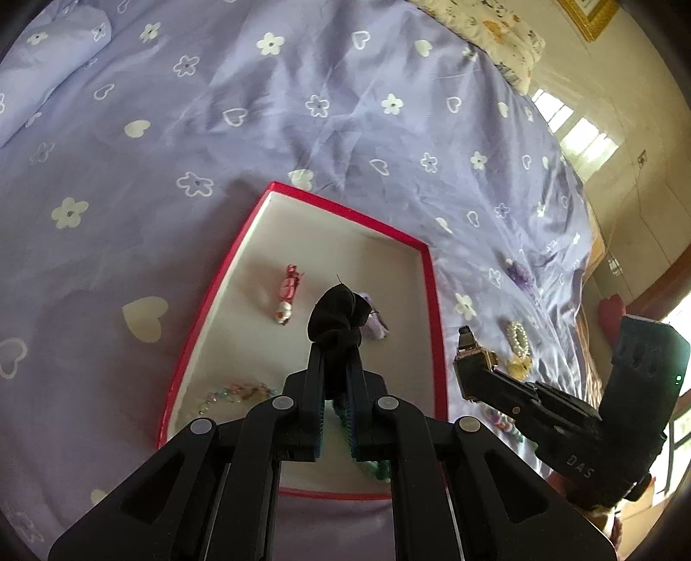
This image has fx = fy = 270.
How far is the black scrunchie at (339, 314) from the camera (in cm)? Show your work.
Physical size ≈ 2.2 cm
Edge pixels: (307, 332), (352, 347)
Apparent size = √((352 - 307)² + (347 - 332)²) = 47 px
Depth = focal length · physical size / apparent size = 270 · 2.2 / 47 = 12.6 cm
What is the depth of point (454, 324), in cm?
31.3
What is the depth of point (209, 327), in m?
0.188
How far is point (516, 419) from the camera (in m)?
0.116
